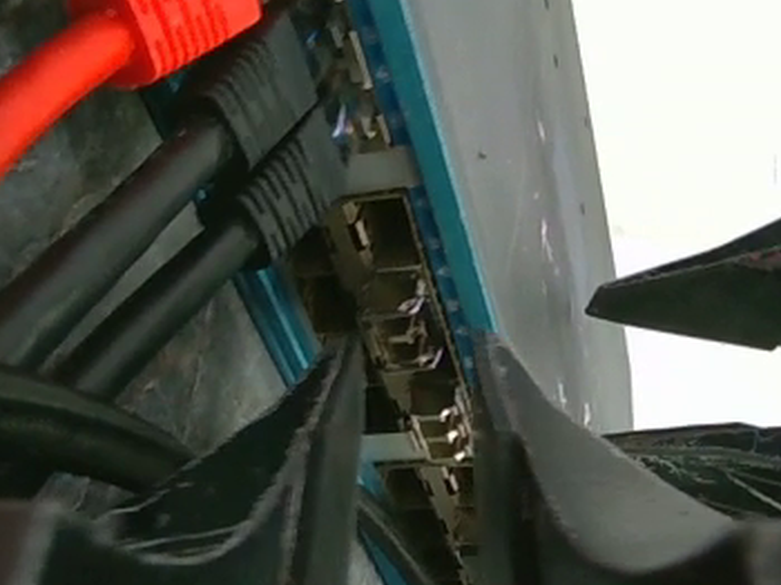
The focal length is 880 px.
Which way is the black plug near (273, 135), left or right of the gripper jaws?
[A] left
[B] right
[A]
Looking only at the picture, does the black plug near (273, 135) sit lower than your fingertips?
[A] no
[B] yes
[A]
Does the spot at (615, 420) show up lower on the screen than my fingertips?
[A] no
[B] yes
[B]
